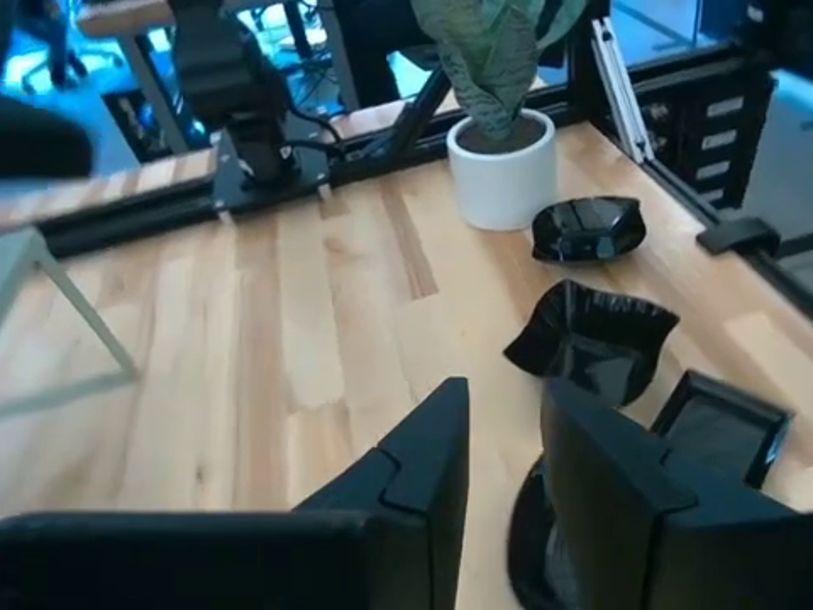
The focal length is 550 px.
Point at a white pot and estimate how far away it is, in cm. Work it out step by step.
Position in the image: (505, 183)
Edge pixels: (455, 178), (555, 165)
Apparent size = sqrt((555 - 455)^2 + (178 - 165)^2) = 101 px
True size ≈ 8.8 cm
Distance = focal length * true size / apparent size = 550 * 8.8 / 101 = 47.9 cm
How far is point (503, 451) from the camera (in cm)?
33.6
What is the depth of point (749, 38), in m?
0.650
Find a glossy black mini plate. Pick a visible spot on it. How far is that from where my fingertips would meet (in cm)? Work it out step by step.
Where the fingertips would meet: at (508, 406), depth ≈ 11.0 cm
Glossy black mini plate: at (586, 229), depth ≈ 42.8 cm
Forward = object depth - fingertip depth = 42.8 - 11.0 = 31.8 cm
Right of the fingertips ≈ 9.1 cm
Down from the fingertips ≈ -8.2 cm
Straight-line distance = sqrt(forward^2 + right^2 + down^2) = sqrt(31.8^2 + 9.1^2 + (-8.2)^2) = 34.1 cm
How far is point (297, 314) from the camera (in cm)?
45.7
